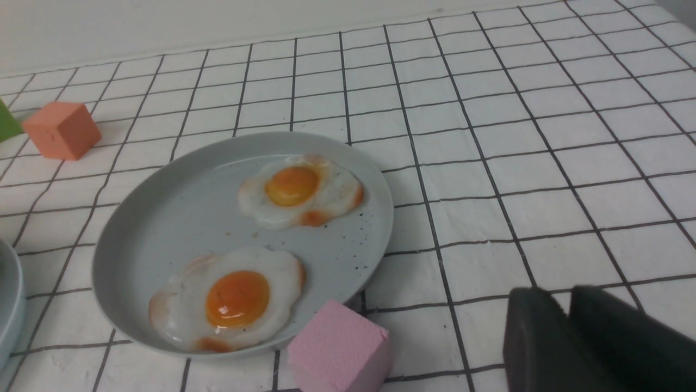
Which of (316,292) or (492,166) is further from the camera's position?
(492,166)

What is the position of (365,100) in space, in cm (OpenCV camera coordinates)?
(0.6, -9.0, 42.2)

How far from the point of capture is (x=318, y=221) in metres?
0.32

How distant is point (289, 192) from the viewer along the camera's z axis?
33.0 cm

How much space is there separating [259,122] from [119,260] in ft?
0.54

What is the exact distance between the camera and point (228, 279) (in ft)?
0.91

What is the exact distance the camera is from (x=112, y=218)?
32.1cm

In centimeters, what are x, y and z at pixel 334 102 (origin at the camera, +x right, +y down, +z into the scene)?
(-2.1, -8.9, 42.7)

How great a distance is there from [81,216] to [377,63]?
0.920ft

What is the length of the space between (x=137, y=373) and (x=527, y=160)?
27.2 cm

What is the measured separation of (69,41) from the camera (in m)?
0.53

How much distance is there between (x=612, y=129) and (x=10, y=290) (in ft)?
1.34

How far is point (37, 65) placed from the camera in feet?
1.80

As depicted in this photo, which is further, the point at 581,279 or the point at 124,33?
the point at 124,33

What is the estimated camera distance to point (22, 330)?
0.950 ft

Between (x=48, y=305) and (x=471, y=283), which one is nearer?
(x=471, y=283)

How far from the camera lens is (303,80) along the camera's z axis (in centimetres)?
46.2
